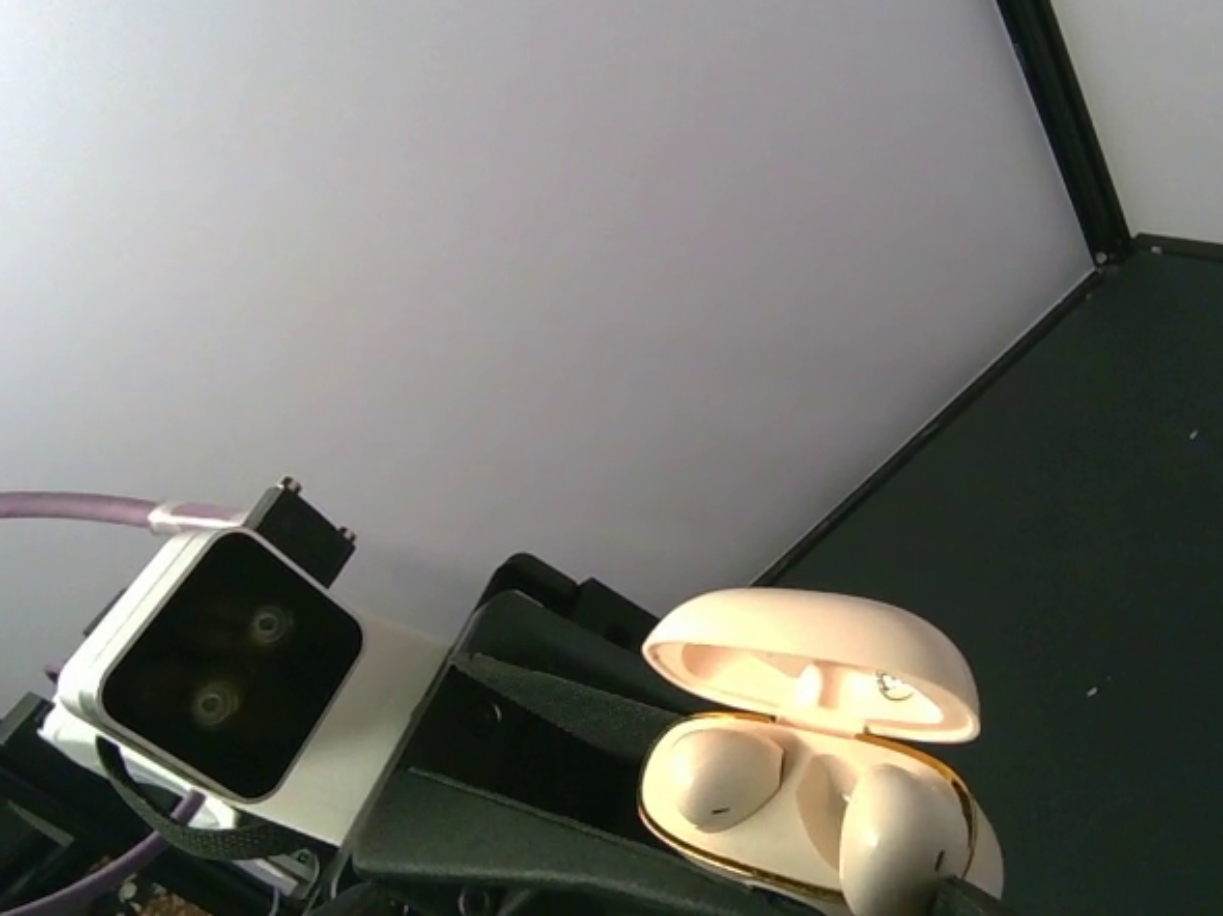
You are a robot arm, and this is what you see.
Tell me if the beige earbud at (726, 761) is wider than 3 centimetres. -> No.
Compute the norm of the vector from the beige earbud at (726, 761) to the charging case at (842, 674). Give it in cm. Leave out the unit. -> 2.2
